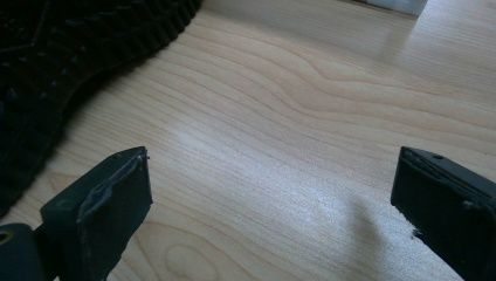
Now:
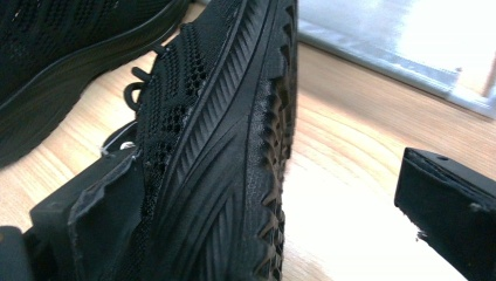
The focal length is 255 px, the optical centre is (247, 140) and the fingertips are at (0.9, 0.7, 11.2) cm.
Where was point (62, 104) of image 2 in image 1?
out of view
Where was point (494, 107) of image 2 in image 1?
[415, 0]
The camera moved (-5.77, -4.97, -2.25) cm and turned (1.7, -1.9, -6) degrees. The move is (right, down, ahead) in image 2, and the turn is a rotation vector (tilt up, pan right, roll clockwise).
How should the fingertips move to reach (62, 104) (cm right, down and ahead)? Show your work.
In image 1: out of view, so can't triangulate
Depth ≈ 20.7 cm
Right of the camera ≈ -15.2 cm
Down from the camera ≈ -2.9 cm
Offset = (right, down, depth) − fingertips = (-15.2, -2.9, 20.7) − (0.9, 0.7, 11.2) = (-16.1, -3.6, 9.5) cm
Would the fingertips close on that exact spot? no
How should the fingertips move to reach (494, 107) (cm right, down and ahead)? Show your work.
In image 1: (415, 0)
Lens distortion: small
Without the rotation = (415, 0) rotated by (-1.7, 1.9, 6) degrees = (438, 25)
Shift in y = 25 − 107 = -82 px
Pixels from centre = 25 − 140 = -115 px
Depth = (focal length × move down − pixels from centre × move ahead) ÷ shift = (255 × (-4.97) − (-115) × (-2.25)) ÷ (-82) = (-1267.35 − 258.75) ÷ (-82) = -1526.1 ÷ (-82) = 18.6 cm
Right of the camera = (x − centre x) × depth ÷ focal length = (494 − 247) × 18.6 ÷ 255 = 18.0 cm
Down from the camera = (y − centre y) × depth ÷ focal length = (107 − 140) × 18.6 ÷ 255 = -2.4 cm
Offset = (right, down, depth) − fingertips = (18.0, -2.4, 18.6) − (0.9, 0.7, 11.2) = (17.1, -3.1, 7.4) cm
Would the fingertips close on that exact spot? no
